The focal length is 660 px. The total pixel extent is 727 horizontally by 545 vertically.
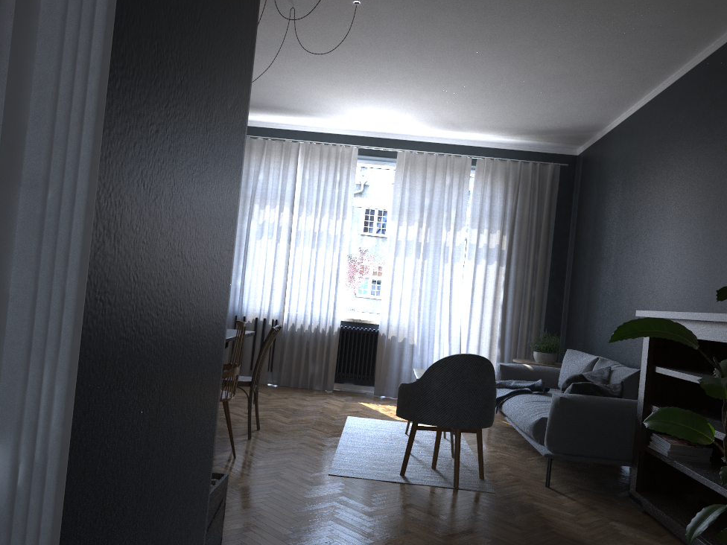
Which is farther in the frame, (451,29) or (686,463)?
(451,29)

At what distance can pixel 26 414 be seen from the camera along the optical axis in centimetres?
86

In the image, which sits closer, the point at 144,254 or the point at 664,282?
the point at 144,254

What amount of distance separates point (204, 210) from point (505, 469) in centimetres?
349

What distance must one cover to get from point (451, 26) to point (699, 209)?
2.08 m

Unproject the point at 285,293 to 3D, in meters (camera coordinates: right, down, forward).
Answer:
(-0.88, 0.24, 7.42)

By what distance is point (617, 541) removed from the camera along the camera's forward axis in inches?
128

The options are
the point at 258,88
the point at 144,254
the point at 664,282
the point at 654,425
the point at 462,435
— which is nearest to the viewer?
the point at 144,254

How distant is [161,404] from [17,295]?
0.69m

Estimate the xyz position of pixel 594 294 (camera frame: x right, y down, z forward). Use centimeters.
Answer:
(226, 21, 644)

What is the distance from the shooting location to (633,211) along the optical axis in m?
5.63

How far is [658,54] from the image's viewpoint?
4.71 m

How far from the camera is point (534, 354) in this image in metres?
6.57

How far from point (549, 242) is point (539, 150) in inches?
42.4

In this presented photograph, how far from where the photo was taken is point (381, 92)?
619 centimetres

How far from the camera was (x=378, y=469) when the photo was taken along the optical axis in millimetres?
4167

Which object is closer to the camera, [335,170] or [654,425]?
[654,425]

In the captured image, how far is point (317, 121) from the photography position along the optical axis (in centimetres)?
744

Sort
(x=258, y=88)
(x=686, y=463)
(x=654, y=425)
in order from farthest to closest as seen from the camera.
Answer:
1. (x=258, y=88)
2. (x=686, y=463)
3. (x=654, y=425)

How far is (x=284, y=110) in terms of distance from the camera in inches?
280

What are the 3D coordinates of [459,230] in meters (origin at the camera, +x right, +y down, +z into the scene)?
(1.08, -0.47, 7.38)

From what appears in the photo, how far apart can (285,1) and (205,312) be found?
328 cm

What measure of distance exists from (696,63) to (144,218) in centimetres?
460
